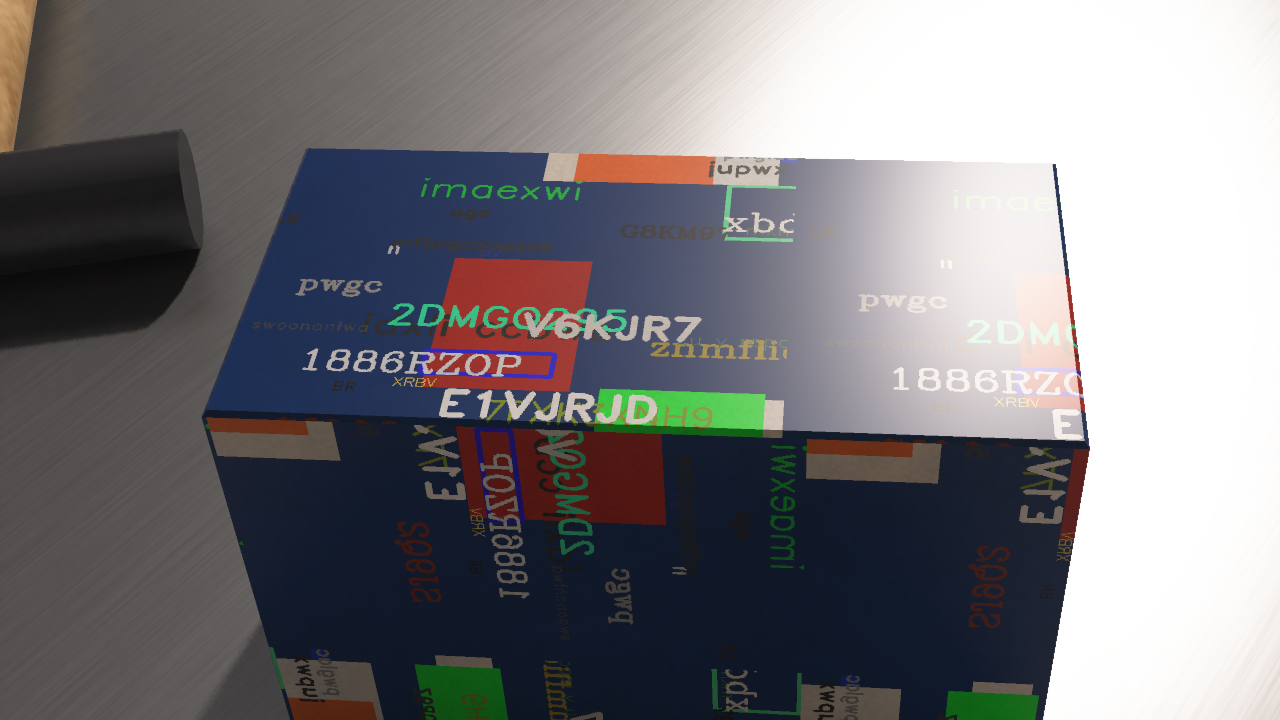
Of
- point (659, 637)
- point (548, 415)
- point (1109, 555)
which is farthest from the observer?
point (1109, 555)

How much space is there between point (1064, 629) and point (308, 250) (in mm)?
147

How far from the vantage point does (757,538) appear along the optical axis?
0.271 m

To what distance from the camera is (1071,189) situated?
1.360 ft

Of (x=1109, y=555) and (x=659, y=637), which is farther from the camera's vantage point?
(x=1109, y=555)

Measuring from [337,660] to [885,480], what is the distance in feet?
0.329

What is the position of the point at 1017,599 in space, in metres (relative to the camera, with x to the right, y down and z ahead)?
(0.057, 0.036, 0.274)

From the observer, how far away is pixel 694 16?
0.476 m

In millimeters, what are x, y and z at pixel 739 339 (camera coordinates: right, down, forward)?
(15, -3, 270)

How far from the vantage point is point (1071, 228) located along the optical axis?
40.4cm

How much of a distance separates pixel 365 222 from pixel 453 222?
0.047 ft

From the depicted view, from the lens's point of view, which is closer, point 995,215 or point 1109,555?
point 995,215

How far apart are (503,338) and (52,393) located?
148 mm

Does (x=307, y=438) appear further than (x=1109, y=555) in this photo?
No

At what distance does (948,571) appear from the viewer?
0.891 feet

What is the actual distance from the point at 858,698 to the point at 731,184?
0.086 metres

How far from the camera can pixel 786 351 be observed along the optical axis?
0.879 feet

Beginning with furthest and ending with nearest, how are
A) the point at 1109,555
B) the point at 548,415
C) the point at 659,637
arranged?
the point at 1109,555 → the point at 659,637 → the point at 548,415

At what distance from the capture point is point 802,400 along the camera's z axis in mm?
260

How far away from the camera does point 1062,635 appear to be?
0.321m

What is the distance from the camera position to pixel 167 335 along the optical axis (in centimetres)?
39.2

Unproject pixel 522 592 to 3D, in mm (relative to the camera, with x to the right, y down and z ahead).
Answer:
(-18, 36, 285)
